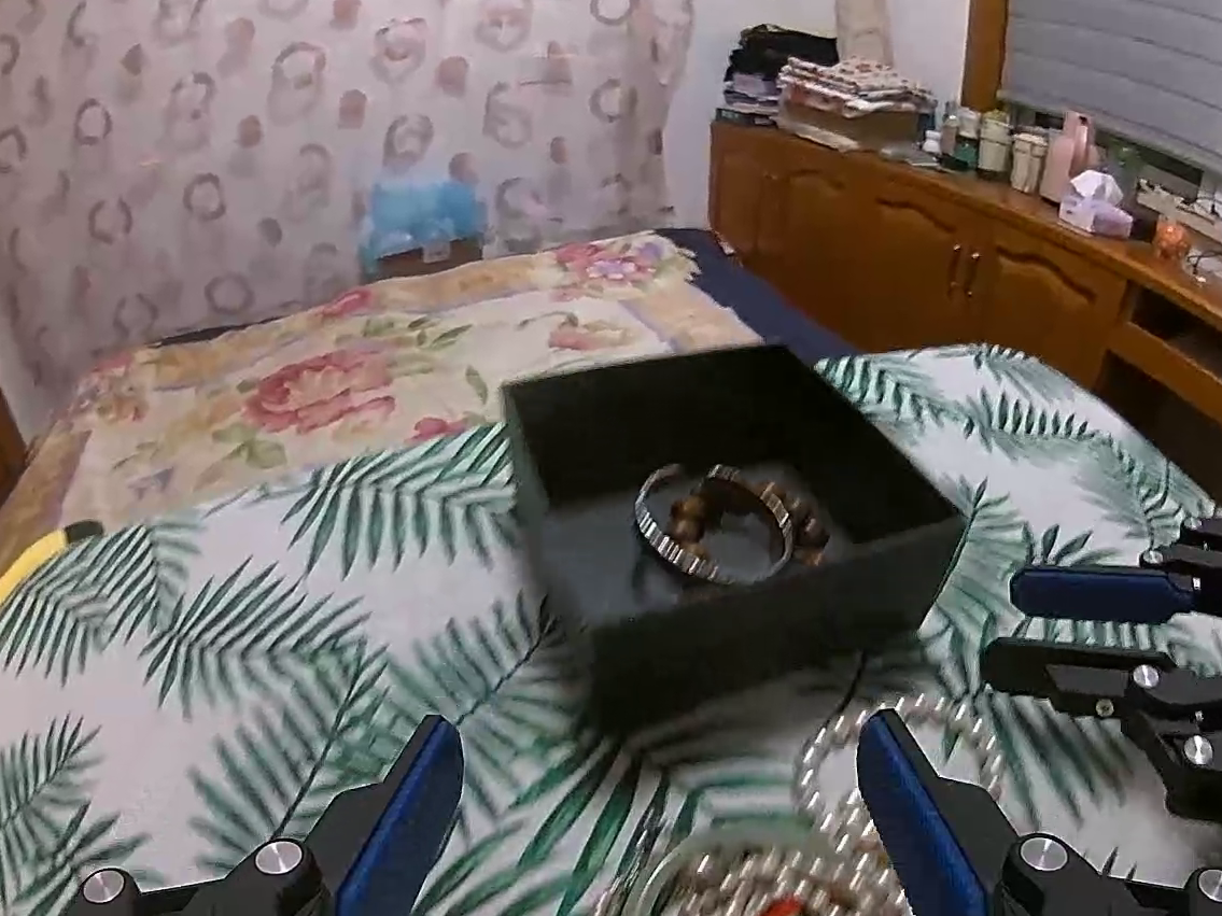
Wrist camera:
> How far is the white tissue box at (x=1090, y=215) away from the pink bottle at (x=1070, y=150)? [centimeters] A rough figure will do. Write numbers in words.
Twenty-five centimetres.
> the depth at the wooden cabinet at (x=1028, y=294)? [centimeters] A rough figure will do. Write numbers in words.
One hundred thirteen centimetres.
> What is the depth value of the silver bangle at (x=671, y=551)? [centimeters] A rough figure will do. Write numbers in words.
Twenty-five centimetres.
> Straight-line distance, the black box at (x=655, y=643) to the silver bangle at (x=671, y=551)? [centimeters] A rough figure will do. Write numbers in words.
Eight centimetres.
